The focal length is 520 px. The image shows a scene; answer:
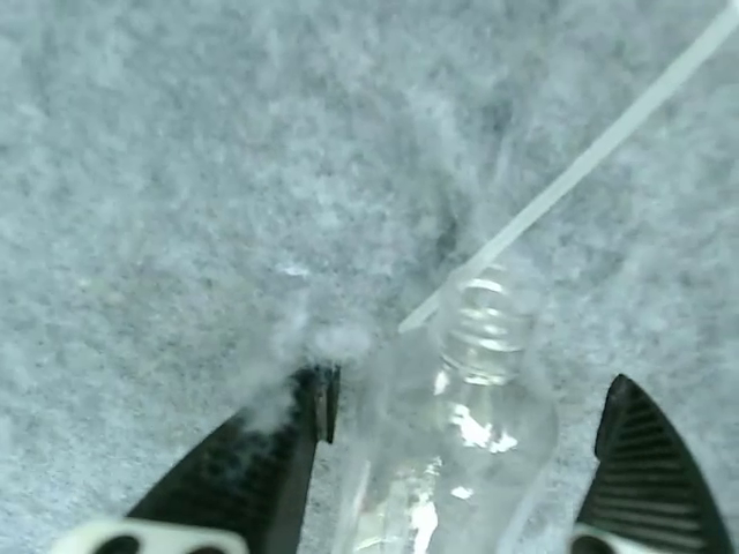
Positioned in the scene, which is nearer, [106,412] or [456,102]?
[456,102]

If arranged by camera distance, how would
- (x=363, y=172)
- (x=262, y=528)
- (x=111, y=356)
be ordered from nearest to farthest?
(x=262, y=528), (x=363, y=172), (x=111, y=356)

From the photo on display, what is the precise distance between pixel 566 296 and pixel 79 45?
110 millimetres

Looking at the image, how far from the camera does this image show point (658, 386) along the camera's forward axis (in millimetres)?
125

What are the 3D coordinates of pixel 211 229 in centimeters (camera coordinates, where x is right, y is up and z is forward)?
(-3.8, 1.1, 11.6)

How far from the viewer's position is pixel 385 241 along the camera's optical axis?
0.113m

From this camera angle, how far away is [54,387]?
0.145 meters

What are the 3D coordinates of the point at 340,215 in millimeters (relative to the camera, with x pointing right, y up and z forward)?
(-9, 13, 111)

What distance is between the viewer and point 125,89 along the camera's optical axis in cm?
10.2

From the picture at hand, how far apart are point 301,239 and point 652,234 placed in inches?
2.89

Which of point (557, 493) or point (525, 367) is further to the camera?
point (557, 493)

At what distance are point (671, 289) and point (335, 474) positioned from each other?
100mm

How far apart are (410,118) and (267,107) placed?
0.028 m

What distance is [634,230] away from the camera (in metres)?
0.106

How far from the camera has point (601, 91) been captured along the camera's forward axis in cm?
9.4

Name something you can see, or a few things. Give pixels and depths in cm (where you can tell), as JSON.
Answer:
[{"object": "thin pale tube", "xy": [601, 144], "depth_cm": 9.8}, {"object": "clear bottle", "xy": [469, 446]}]

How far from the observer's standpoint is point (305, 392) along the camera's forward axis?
10.7 cm

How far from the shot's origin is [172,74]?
100 millimetres
